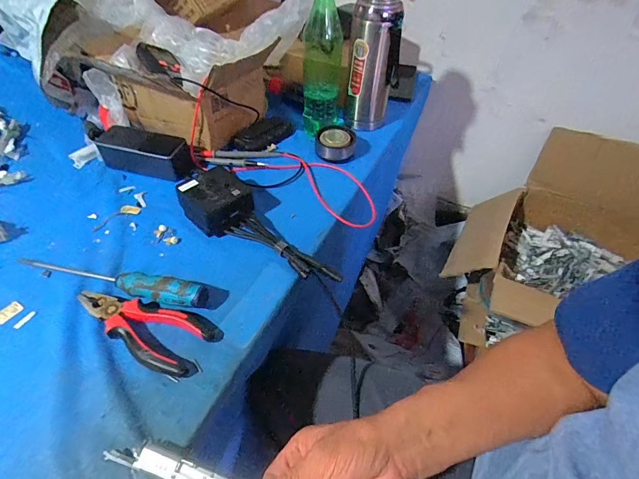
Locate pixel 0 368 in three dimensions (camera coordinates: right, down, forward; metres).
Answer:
(-0.318, 0.129, 0.366)

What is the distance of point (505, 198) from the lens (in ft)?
2.883

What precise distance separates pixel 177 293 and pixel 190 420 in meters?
0.129

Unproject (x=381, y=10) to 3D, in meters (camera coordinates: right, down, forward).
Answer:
(0.093, -0.341, 0.546)

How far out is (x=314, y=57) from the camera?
62.6 centimetres

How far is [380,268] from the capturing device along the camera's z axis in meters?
1.041

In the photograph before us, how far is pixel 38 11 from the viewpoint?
56.5 centimetres

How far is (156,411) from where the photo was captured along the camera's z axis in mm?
343

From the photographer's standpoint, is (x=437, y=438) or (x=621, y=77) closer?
(x=437, y=438)

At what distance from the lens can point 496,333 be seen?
857 mm

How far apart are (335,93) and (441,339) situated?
2.415ft

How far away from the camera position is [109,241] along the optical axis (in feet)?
1.569

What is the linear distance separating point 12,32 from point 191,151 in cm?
53.5

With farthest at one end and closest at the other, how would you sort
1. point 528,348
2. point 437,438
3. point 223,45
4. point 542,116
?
point 542,116, point 223,45, point 528,348, point 437,438

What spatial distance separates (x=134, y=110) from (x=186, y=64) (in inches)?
4.89

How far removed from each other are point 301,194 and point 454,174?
614 mm

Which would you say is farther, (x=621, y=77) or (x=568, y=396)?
(x=621, y=77)

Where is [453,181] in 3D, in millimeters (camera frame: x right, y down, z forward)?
(373, -160, 1019)

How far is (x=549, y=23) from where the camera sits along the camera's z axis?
0.678 metres

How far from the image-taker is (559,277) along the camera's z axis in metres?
0.850

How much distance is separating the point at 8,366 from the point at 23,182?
0.309 meters

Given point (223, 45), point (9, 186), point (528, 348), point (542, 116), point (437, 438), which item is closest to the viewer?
point (437, 438)
